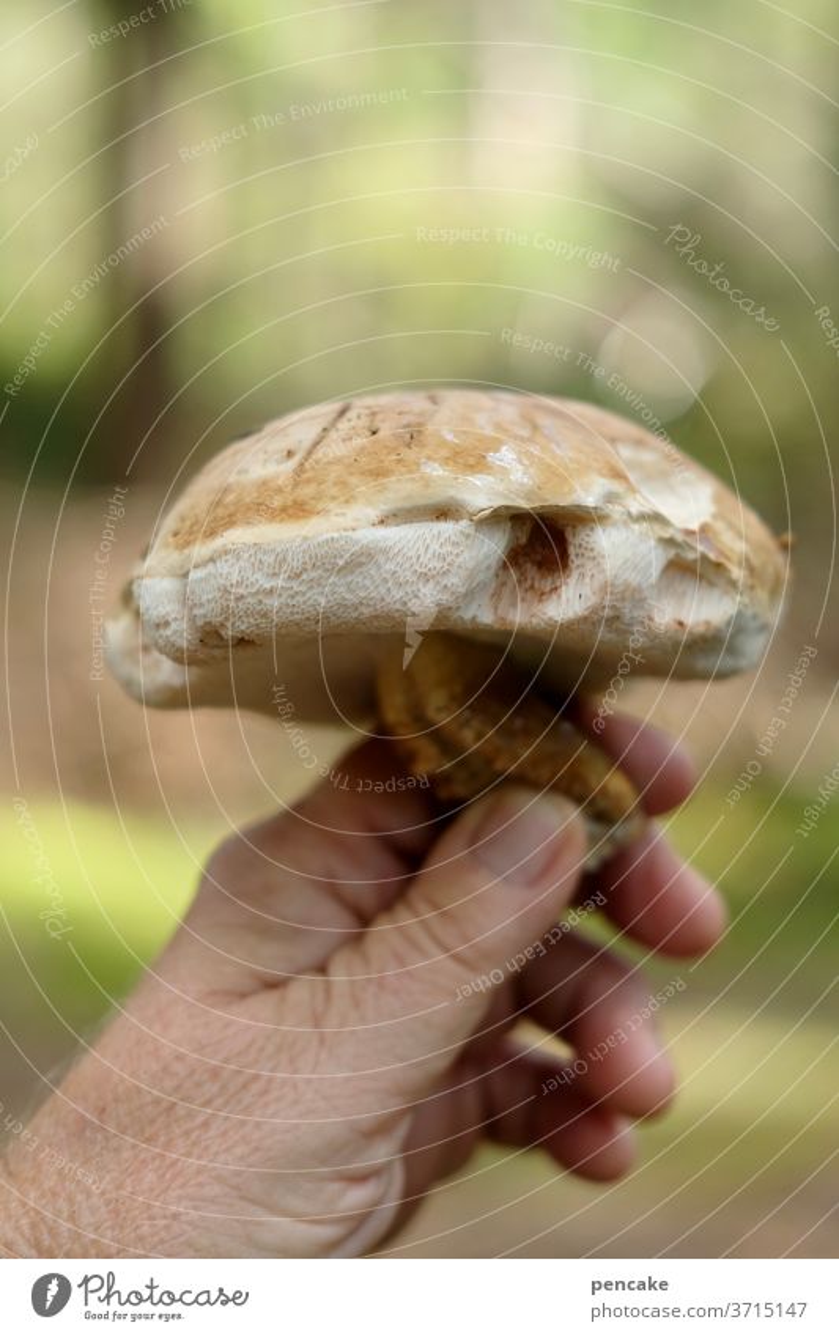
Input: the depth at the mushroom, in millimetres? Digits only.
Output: 256
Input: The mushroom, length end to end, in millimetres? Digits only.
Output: 120
